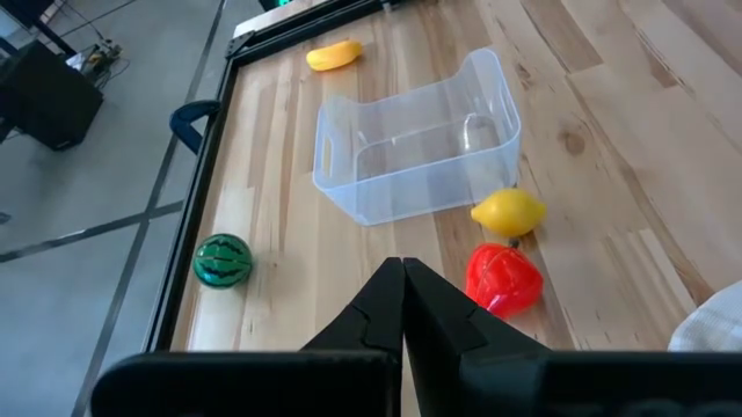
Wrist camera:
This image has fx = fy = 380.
Suppose the robot picks up the small watermelon near (223, 261), then the pepper near (503, 277). Which way does its hand move between the picks, left or right?
Answer:
right
Which vertical line of a 3x3 composition grid lies closer to the pepper near (503, 277): left or right?
Answer:
right
